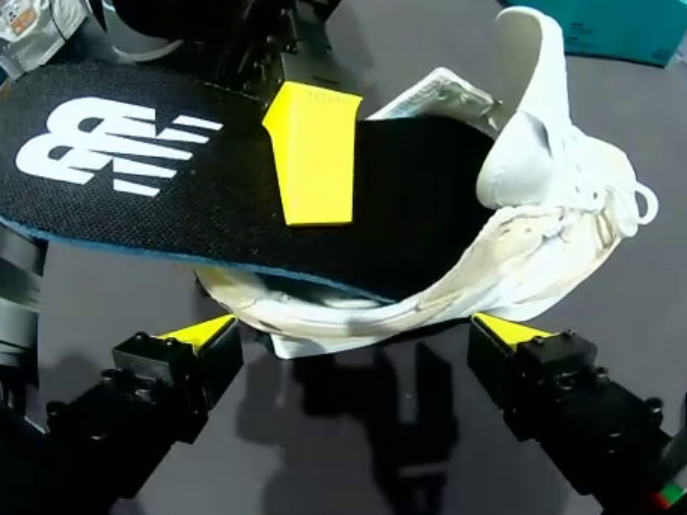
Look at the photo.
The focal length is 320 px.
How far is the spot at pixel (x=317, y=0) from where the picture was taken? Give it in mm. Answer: 93 millimeters
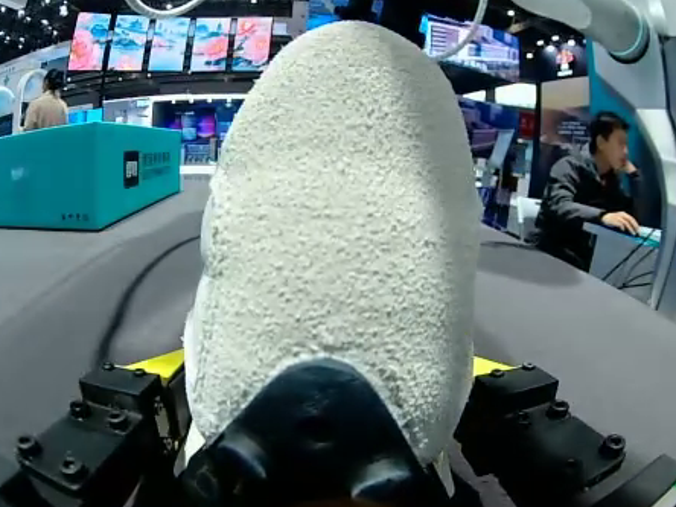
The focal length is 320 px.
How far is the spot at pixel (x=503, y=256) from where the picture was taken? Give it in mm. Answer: 372 millimeters
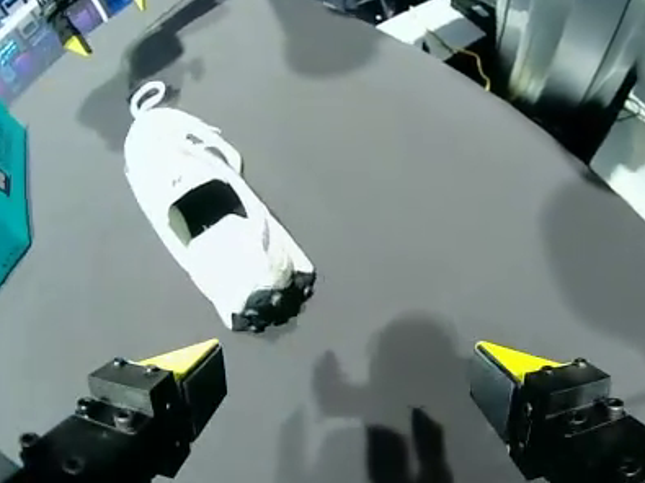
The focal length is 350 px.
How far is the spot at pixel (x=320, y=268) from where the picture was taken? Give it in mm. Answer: 304 millimeters
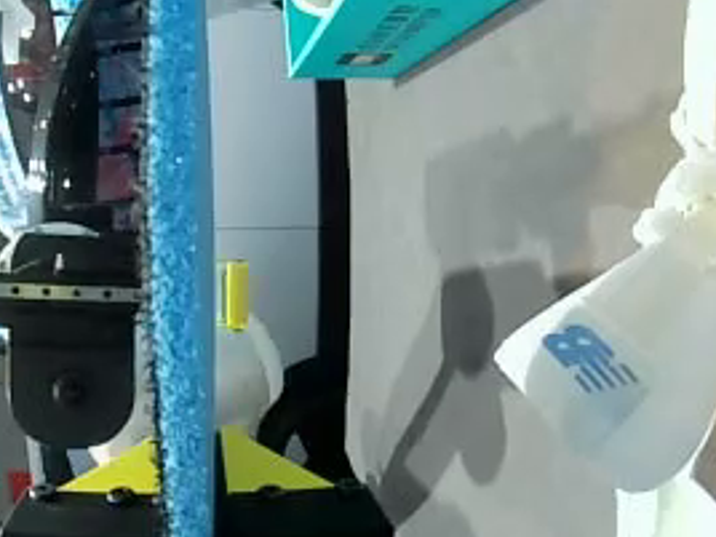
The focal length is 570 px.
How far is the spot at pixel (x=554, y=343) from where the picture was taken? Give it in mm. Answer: 145 millimeters
